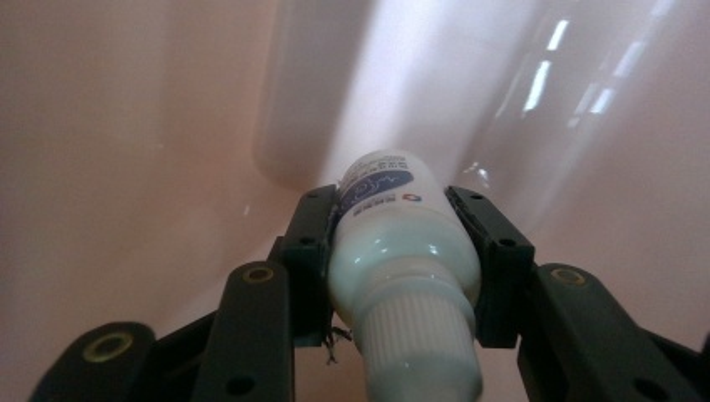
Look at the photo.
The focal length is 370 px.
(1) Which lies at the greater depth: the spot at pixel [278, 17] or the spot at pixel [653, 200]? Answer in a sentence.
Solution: I think the spot at pixel [653, 200].
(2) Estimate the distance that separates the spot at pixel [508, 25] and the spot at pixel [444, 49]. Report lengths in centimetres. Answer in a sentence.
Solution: It comes to 2.5 cm.
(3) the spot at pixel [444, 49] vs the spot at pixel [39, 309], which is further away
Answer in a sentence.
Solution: The spot at pixel [39, 309] lies farther out.
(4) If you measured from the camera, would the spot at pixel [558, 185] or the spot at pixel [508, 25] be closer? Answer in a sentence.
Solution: The spot at pixel [508, 25] is the nearer one.
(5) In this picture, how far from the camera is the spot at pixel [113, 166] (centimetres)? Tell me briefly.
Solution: Approximately 17.3 cm.
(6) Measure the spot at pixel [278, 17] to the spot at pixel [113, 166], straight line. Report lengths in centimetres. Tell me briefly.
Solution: Estimated: 10.7 cm.
